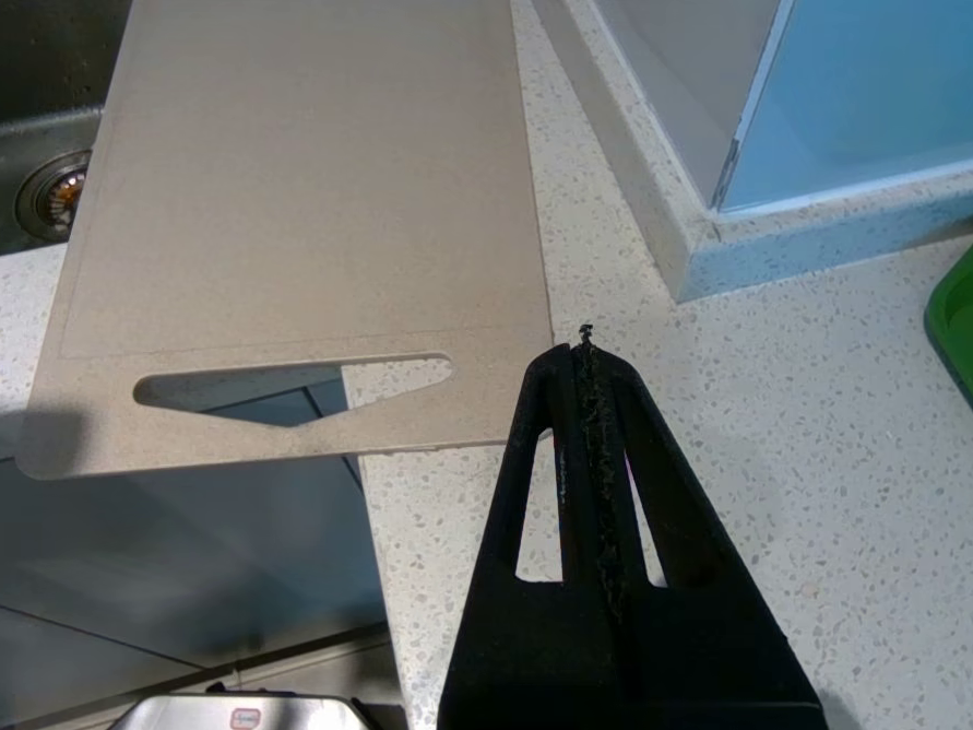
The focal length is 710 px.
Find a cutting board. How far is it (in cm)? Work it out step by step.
Position in the image: (308, 225)
Edges: (71, 239), (533, 204)
Apparent size = sqrt((533 - 71)^2 + (239 - 204)^2) = 463 px
True size: about 24.5 cm
Depth = focal length * true size / apparent size = 710 * 24.5 / 463 = 37.6 cm
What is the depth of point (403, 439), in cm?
31.8
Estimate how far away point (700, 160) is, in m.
0.305
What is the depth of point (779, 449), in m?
0.317
